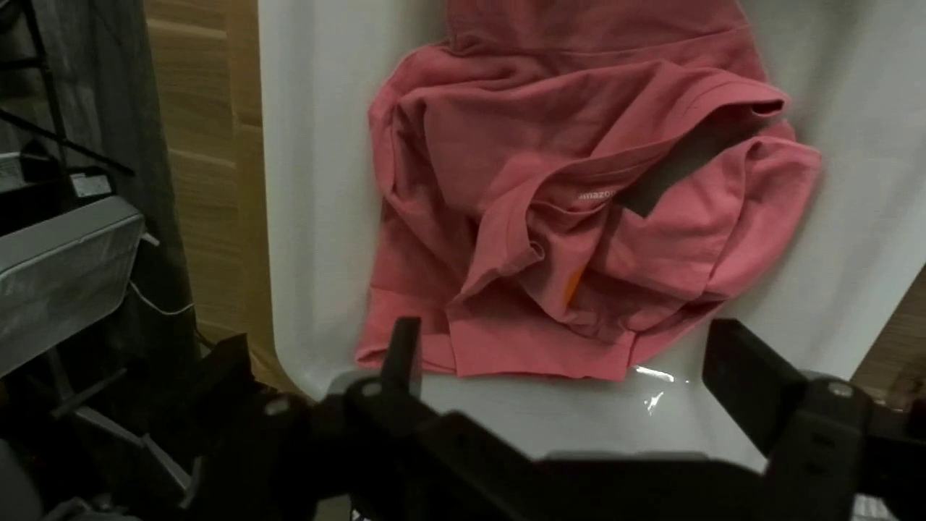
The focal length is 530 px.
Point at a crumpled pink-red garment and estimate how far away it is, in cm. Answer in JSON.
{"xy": [506, 145], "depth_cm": 28.6}
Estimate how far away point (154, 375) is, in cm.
231.5
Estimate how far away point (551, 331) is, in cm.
33.1
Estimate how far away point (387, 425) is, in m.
0.101
